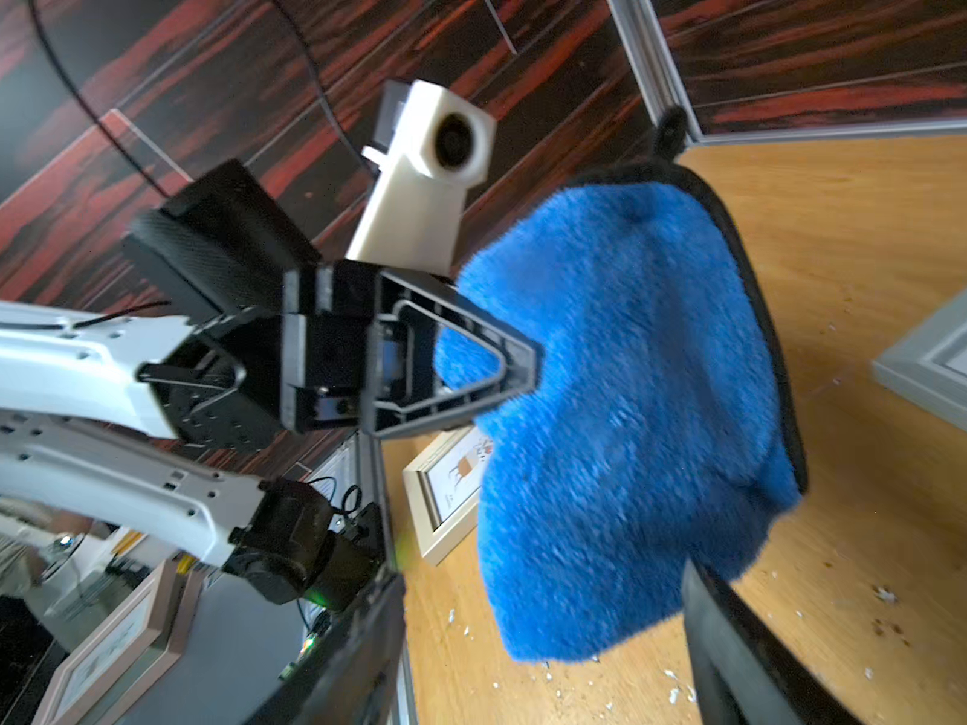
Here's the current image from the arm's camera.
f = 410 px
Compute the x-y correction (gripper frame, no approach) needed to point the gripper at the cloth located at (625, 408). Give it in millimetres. right: 25 mm, then up: 21 mm
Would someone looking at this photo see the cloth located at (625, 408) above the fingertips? yes
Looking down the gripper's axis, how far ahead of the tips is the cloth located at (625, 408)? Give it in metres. 0.043 m
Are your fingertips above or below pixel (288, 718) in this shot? above
